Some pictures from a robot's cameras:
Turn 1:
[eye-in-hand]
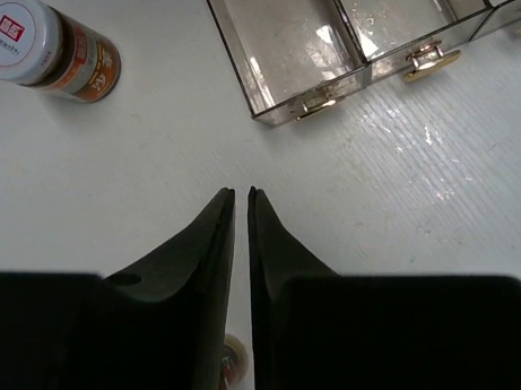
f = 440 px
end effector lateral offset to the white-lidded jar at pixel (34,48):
left by 14 centimetres
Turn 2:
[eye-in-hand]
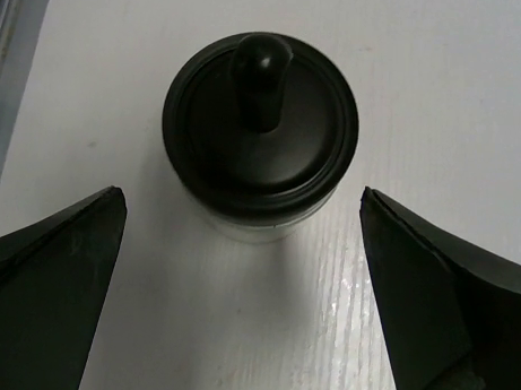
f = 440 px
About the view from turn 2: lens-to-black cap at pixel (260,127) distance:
13 centimetres
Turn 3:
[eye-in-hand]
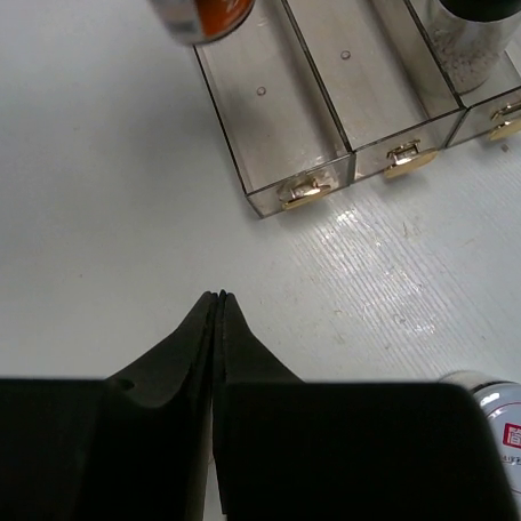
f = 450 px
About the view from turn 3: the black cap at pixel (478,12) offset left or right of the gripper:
right by 15 centimetres
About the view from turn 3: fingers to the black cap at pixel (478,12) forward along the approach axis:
21 centimetres
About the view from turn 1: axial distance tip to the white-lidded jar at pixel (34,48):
15 centimetres
